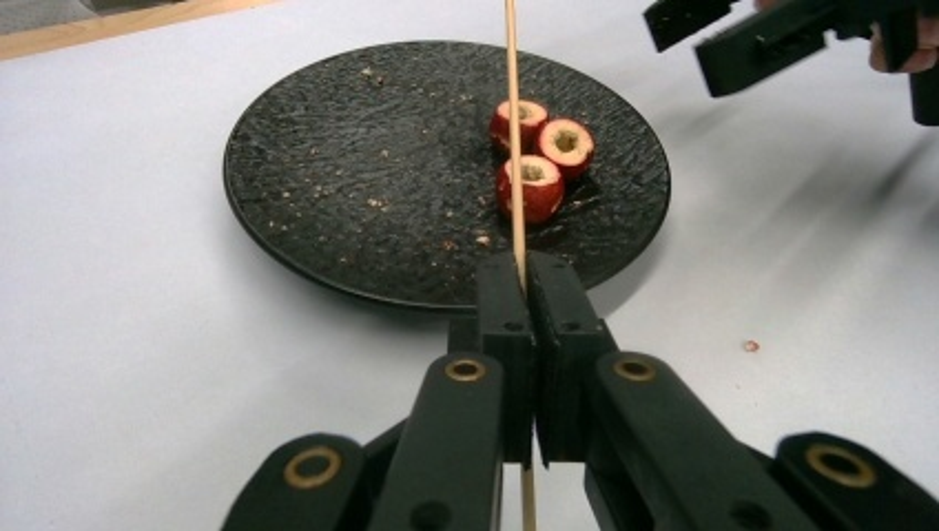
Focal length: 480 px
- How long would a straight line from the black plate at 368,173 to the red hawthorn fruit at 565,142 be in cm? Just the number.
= 9.7
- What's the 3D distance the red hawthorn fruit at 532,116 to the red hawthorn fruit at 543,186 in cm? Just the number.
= 5.9
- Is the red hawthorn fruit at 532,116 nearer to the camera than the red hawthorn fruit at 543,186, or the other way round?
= red hawthorn fruit at 543,186
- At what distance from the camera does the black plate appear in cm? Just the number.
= 22.9
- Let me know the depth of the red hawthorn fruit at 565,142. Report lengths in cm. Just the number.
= 23.5
